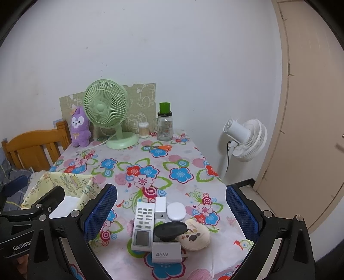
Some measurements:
Of the white floor fan seen at (245, 140) and the surface at (206, 127), which sits deeper in the scene?

The surface at (206, 127).

Tell me: the white remote control seen at (143, 228) or the purple plush rabbit seen at (79, 127), which is nearer the camera?

The white remote control.

what is distance between the white rounded case seen at (176, 211) and the white floor fan seen at (245, 140)
I need it in m.

Roughly 0.629 m.

Hey, which is nearer the camera, the surface at (172, 68) or the green desk fan seen at (106, 112)?

The green desk fan seen at (106, 112).

